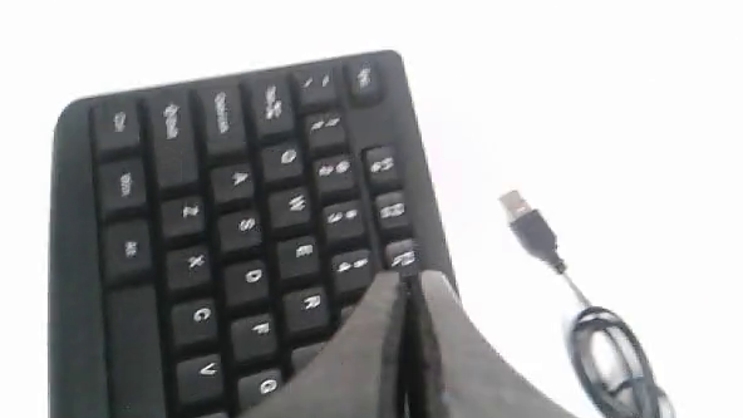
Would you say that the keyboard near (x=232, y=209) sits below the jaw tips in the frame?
No.
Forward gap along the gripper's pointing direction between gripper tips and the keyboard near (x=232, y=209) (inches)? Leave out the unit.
4.5
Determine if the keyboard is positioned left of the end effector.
Yes.
